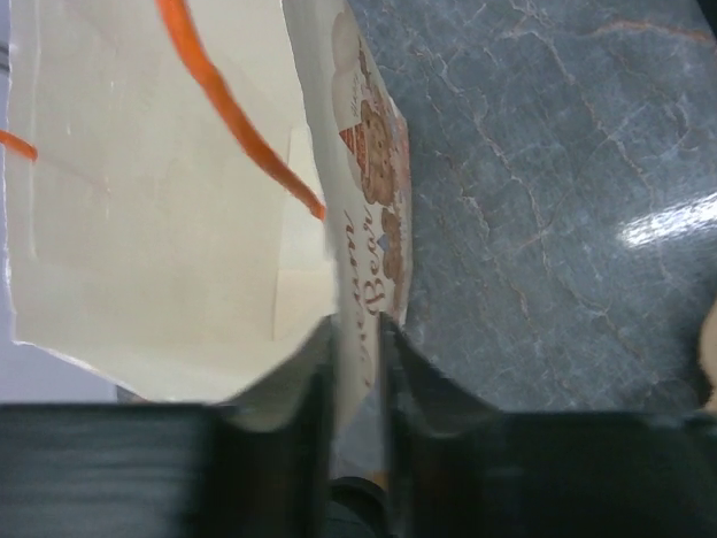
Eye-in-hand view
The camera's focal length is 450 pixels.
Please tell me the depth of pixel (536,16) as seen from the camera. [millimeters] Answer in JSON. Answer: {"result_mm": 350}
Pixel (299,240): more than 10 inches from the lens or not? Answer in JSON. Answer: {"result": true}
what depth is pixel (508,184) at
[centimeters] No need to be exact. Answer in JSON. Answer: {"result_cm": 35}
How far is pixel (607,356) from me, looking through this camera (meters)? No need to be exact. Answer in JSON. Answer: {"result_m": 0.30}
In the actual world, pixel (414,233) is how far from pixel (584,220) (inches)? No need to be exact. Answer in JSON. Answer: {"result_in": 5}
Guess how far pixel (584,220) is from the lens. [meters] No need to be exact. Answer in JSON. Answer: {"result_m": 0.32}
